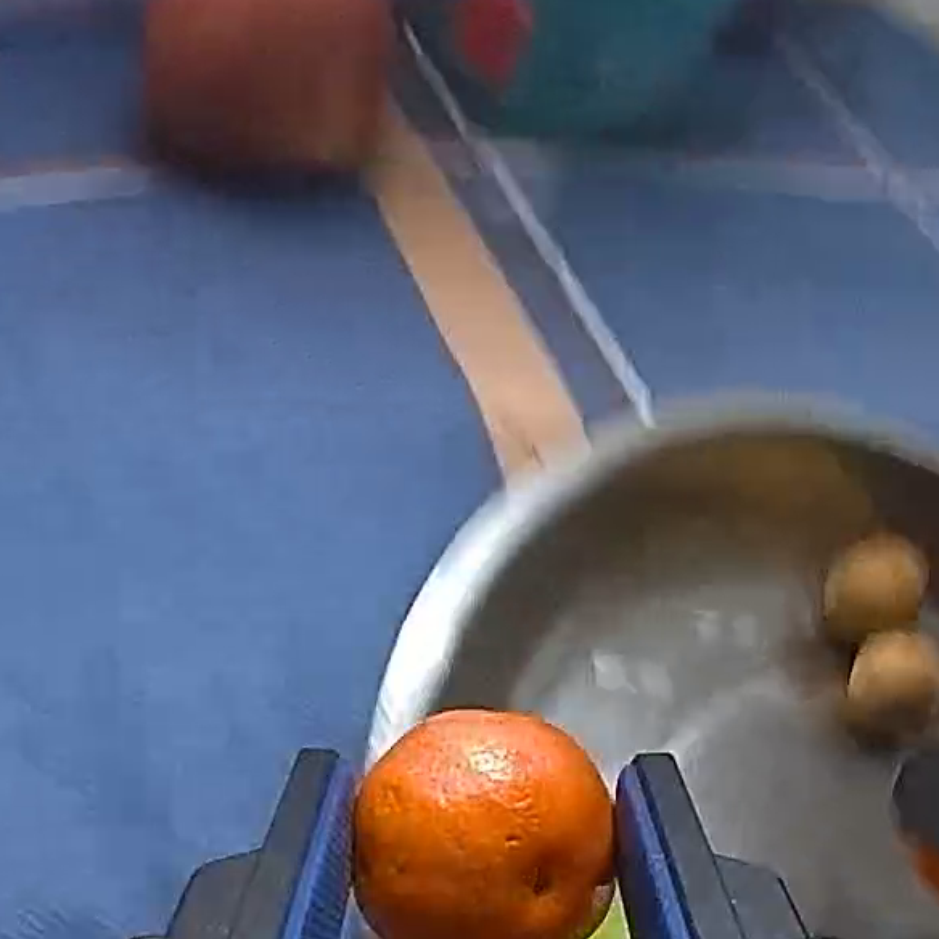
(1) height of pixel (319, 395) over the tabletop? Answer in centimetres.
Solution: about 0.0 cm
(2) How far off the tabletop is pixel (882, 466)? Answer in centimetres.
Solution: about 2.6 cm
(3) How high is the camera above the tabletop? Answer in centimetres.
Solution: about 18.5 cm
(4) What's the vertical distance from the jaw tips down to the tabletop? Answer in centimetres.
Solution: about 6.1 cm
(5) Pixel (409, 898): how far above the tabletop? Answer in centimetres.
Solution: about 7.0 cm
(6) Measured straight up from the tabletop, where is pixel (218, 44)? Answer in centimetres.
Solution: about 4.4 cm
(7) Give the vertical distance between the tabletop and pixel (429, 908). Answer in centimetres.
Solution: about 7.1 cm
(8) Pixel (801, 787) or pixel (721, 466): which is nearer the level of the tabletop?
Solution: pixel (801, 787)
